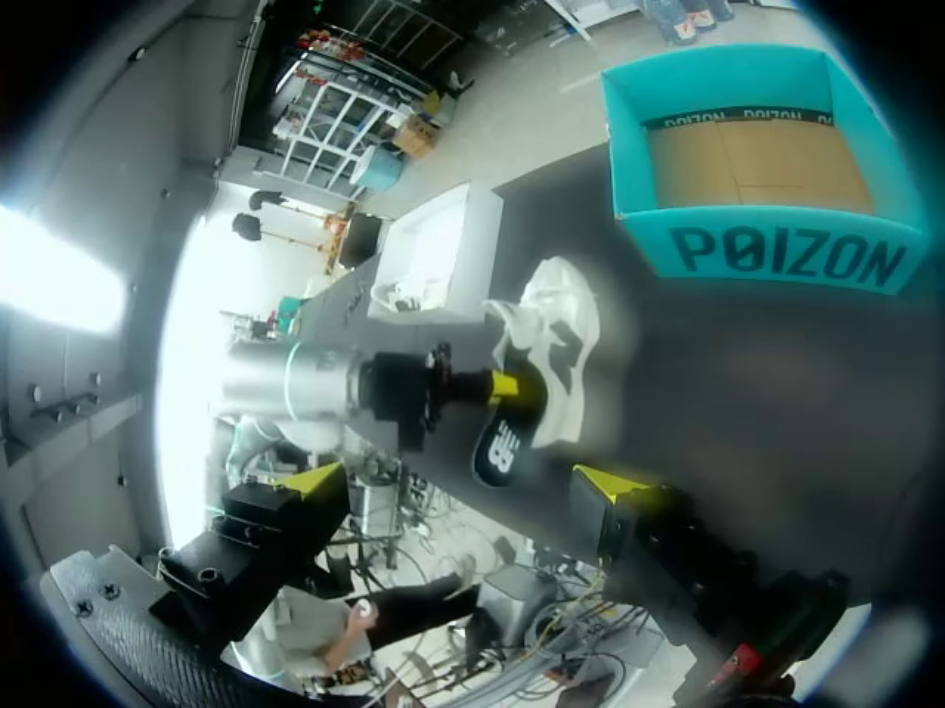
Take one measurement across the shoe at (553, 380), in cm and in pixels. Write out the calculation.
Actual size ≈ 25.1 cm
Endpoints: (535, 272), (564, 440)
Apparent size = sqrt((564 - 535)^2 + (440 - 272)^2) = 170 px
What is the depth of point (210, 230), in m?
3.15
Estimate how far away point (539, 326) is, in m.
0.41
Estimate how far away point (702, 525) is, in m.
0.25
